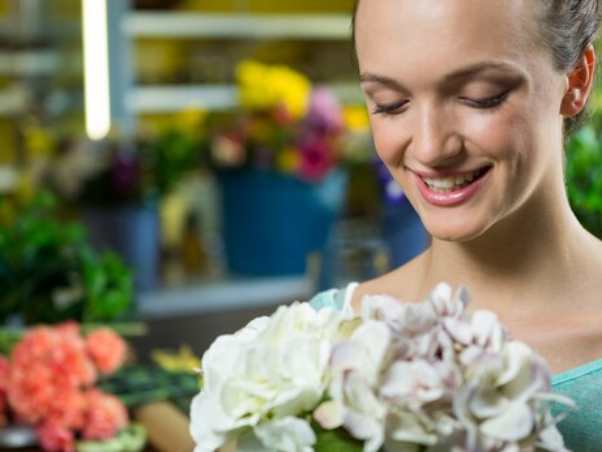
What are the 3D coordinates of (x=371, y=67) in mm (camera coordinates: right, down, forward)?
(56, -127, 1039)

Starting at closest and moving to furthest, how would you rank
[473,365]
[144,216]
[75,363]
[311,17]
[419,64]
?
[473,365]
[419,64]
[75,363]
[144,216]
[311,17]

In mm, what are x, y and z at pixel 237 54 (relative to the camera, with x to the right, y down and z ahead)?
(-308, -826, 6238)

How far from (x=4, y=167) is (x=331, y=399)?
17.4 feet

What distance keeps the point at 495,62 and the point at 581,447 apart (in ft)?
1.14

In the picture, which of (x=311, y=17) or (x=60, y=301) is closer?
(x=60, y=301)

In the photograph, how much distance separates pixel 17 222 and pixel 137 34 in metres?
3.79

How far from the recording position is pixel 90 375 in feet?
6.59

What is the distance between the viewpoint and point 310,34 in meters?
6.36

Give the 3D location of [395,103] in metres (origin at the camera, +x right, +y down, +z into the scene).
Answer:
(0.08, -0.10, 1.04)

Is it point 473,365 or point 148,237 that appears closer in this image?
point 473,365

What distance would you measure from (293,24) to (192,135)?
2.49 meters

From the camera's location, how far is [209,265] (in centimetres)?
413

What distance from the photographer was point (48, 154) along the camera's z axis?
3989 millimetres

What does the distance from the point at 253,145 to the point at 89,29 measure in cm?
163

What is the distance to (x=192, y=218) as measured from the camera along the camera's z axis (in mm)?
4047

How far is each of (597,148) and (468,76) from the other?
128cm

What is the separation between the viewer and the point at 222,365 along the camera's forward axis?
0.84m

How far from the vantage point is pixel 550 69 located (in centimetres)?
108

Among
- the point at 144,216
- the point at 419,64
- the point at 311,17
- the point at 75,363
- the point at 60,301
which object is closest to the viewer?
the point at 419,64

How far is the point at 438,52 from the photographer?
100 centimetres

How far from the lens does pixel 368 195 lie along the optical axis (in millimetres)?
5013

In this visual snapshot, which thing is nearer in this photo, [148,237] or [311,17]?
[148,237]
